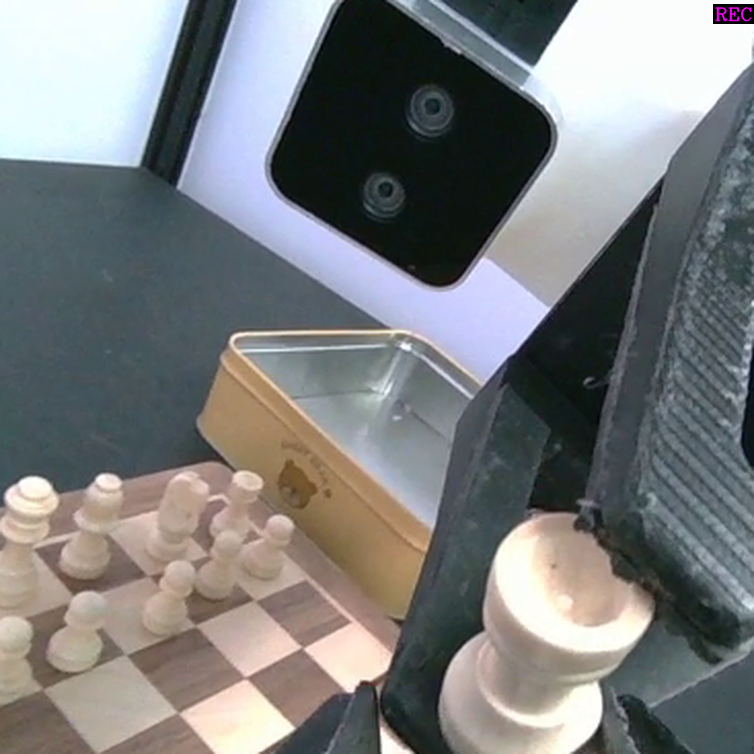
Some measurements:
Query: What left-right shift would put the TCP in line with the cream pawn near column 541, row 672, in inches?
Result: Right by 0.2 inches.
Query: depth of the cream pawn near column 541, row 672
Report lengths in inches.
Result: 2.5 inches.
